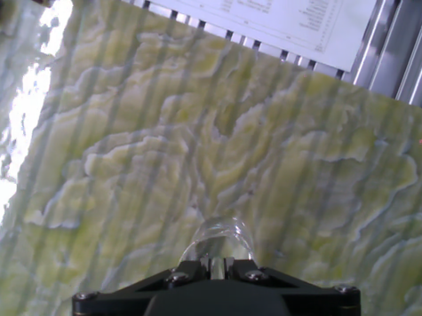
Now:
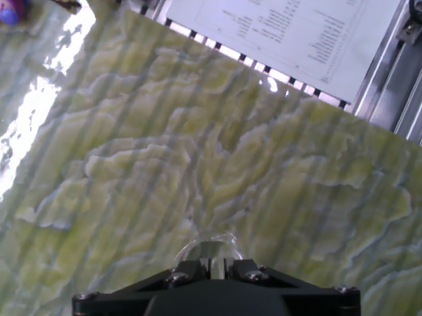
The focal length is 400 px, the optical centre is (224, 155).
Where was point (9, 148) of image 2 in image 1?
[7, 155]
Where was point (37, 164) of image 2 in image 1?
[37, 168]
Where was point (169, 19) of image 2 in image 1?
[147, 0]
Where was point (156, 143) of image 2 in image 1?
[152, 135]
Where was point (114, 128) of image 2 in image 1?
[107, 124]
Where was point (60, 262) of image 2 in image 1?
[74, 259]
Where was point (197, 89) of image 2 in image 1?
[186, 74]
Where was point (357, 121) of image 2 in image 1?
[356, 90]
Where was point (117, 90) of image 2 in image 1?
[105, 84]
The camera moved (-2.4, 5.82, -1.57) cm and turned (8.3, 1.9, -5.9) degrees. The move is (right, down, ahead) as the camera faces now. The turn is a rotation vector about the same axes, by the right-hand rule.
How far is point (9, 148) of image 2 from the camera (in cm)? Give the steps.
Same point in image 1: (7, 155)
Lens distortion: small
Without the rotation = (7, 155) rotated by (-8.3, -1.9, 5.9) degrees = (-14, 190)
Parallax in y = 190 - 148 = 42 px
Pixels from centre = 190 - 155 = 35 px
Depth = (focal length * move down - pixels from centre * move ahead) / parallax = (400 * 5.82 - 35 * (-1.57)) / 42 = (2328 - (-54.95)) / 42 = 2382.95 / 42 = 56.7 cm
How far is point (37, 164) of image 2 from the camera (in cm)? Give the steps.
Same point in image 1: (37, 168)
Lens distortion: small
Without the rotation = (37, 168) rotated by (-8.3, -1.9, 5.9) degrees = (15, 207)
Parallax in y = 207 - 164 = 43 px
Pixels from centre = 207 - 155 = 52 px
Depth = (focal length * move down - pixels from centre * move ahead) / parallax = (400 * 5.82 - 52 * (-1.57)) / 43 = (2328 - (-81.64)) / 43 = 2409.64 / 43 = 56.0 cm
